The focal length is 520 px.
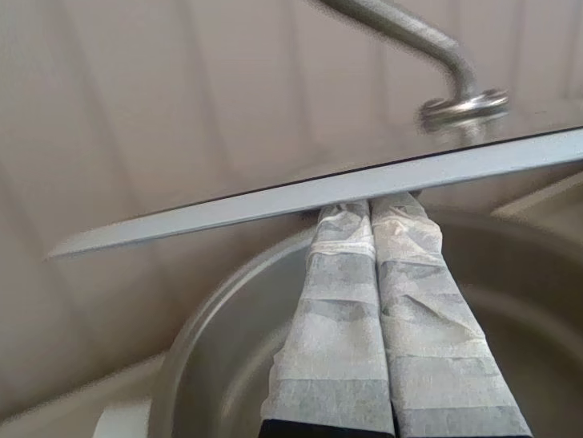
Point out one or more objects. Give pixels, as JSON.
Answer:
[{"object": "lid", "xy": [451, 163]}]

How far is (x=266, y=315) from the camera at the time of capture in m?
0.407

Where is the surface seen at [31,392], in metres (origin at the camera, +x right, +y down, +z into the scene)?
(-0.234, 0.157, 0.486)

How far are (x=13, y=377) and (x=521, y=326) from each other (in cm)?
43.3

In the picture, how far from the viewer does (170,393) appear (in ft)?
1.022

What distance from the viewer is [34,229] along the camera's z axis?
0.423 m

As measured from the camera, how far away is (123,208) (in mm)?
442

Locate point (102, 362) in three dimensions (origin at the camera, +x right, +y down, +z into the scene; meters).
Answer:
(-0.176, 0.135, 0.503)

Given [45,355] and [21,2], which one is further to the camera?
[45,355]

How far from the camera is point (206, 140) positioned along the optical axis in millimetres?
443

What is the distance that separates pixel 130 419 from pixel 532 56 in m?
0.481

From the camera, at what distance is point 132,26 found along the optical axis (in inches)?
14.98

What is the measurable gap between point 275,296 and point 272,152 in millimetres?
134

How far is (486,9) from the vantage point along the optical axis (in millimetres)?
467

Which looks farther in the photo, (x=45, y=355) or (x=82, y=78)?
(x=45, y=355)

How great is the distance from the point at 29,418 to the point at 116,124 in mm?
247

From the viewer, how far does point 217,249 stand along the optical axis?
489 millimetres

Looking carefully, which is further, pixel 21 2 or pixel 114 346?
pixel 114 346
